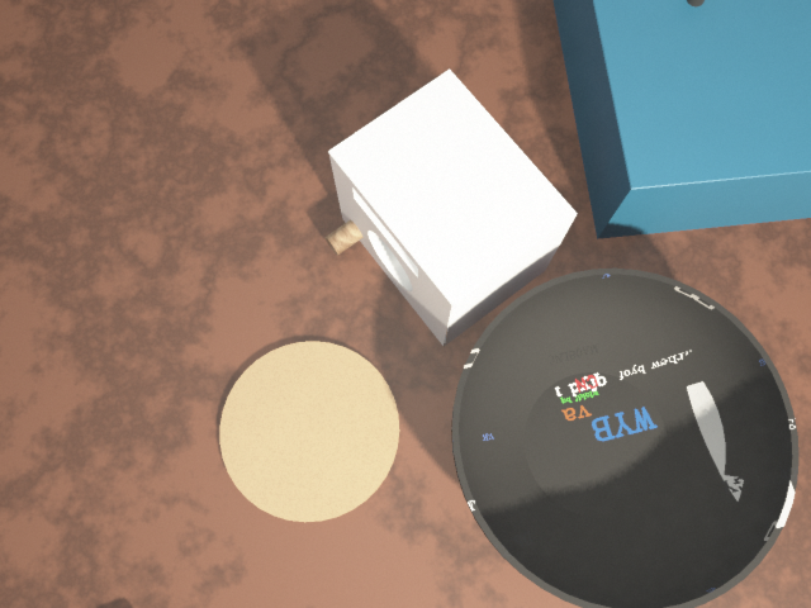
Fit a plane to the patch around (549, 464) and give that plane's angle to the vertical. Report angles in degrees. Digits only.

90

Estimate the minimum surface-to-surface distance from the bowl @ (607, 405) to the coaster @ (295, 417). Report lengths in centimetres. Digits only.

3.9

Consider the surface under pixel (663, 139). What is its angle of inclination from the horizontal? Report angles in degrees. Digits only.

0

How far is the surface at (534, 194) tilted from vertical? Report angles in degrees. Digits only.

90

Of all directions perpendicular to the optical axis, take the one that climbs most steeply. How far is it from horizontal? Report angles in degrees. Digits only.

16

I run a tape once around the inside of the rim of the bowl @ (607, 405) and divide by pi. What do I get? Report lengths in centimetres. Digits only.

14.9

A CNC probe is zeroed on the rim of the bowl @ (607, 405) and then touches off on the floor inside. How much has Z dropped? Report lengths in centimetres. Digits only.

5.3

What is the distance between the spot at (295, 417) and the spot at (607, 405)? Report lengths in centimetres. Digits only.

16.3

